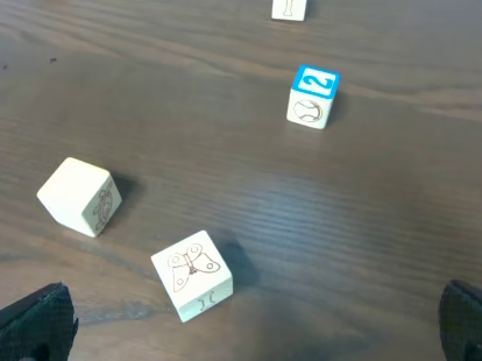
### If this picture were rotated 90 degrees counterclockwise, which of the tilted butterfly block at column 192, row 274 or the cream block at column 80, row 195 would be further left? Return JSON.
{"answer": "the cream block"}

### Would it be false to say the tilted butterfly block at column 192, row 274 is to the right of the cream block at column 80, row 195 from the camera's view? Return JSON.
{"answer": "no"}

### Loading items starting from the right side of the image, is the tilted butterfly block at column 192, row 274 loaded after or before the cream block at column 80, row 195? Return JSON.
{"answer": "before"}

